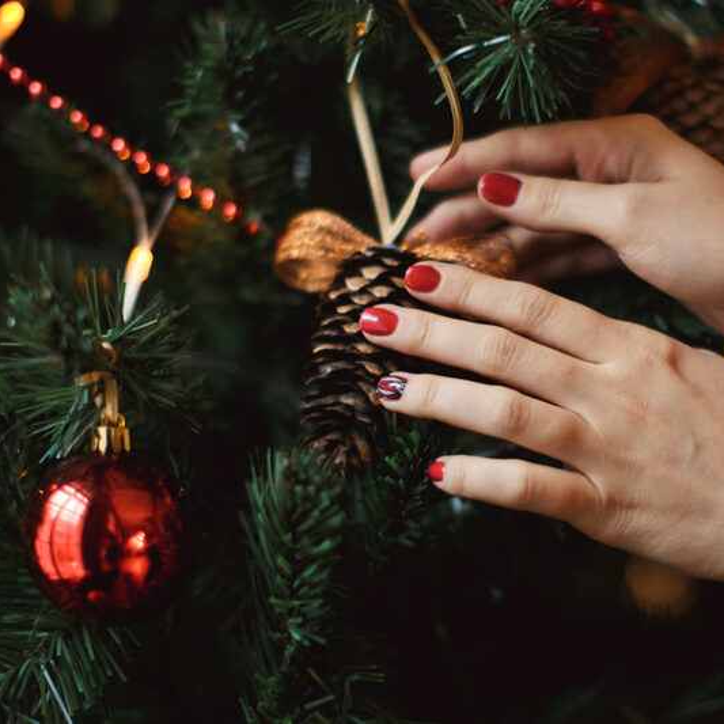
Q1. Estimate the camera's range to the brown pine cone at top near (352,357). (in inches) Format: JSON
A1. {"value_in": 12.1}

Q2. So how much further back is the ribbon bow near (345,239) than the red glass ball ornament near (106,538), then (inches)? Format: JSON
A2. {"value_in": 2.9}

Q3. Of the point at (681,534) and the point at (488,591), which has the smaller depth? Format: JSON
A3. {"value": "point at (681,534)"}

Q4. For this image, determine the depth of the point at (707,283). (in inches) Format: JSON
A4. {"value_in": 13.4}

